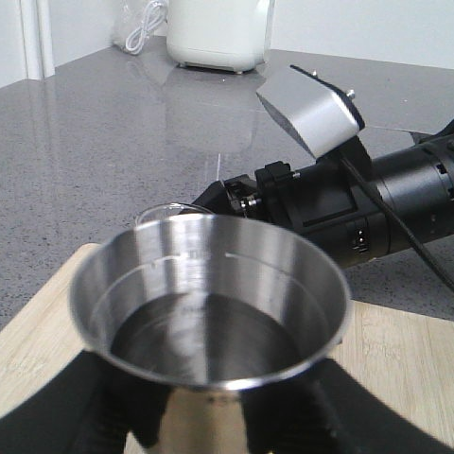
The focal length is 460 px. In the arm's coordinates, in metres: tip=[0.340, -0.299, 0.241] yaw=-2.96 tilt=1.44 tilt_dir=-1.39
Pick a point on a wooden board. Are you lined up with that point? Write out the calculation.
Wooden board: pixel (435, 369)
Going straight down, the gripper lands at: (202, 340)
Error right in the picture: about 0.135 m
Error up in the picture: about 0.101 m (measured parallel to the ground, though from here the point appears below the landing spot)
Picture right, in the arm's axes = (cos(yaw), sin(yaw)) = (cos(-2.96), sin(-2.96)) = (-0.984, -0.181)
Picture up, in the arm's axes = (-sin(yaw), cos(yaw)) = (0.181, -0.984)
Move = error right * picture right + error up * picture up = 0.135 * (-0.984, -0.181) + 0.101 * (0.181, -0.984) = (-0.115, -0.124) m
New position = tip + move = (0.340, -0.299) + (-0.115, -0.124) = (0.225, -0.423) m
Length of the move = sqrt((-0.115)^2 + (-0.124)^2) = 0.169 m
Lined up (within 0.02 m)? 0.169 >= 0.02, so no
